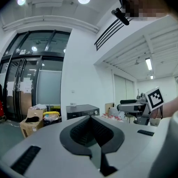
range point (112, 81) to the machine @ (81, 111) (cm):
237.0
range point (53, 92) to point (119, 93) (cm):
342.9
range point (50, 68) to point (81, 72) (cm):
127.6
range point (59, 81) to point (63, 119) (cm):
133.2
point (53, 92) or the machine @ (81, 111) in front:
machine @ (81, 111)
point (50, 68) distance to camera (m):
1.730
